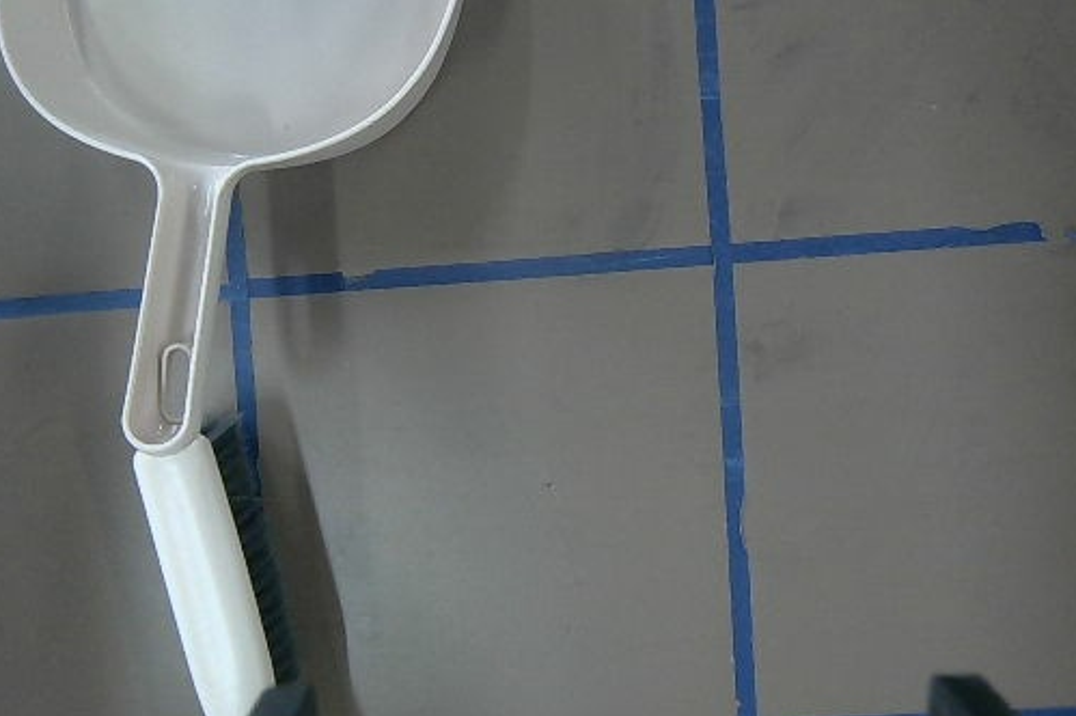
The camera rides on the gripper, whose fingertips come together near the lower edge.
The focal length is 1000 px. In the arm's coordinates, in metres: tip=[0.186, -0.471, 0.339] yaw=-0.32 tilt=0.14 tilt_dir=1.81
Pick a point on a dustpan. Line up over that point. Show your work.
Dustpan: at (240, 9)
Spot straight below the gripper: (622, 472)
Error right in the image ≈ -0.187 m
Error up in the image ≈ 0.235 m
Image right, in the arm's axes = (cos(yaw), sin(yaw)) = (cos(-0.32), sin(-0.32)) = (0.949, -0.315)
Image up, in the arm's axes = (-sin(yaw), cos(yaw)) = (0.315, 0.949)
Move = error right × image right + error up × image up = -0.187 × (0.949, -0.315) + 0.235 × (0.315, 0.949) = (-0.103, 0.282) m
Goal = tip + move = (0.186, -0.471) + (-0.103, 0.282) = (0.083, -0.189) m
Length of the move = √((-0.103)² + 0.282²) = 0.300 m
Lined up before moving (within 0.02 m)? 0.300 ≥ 0.02, so no
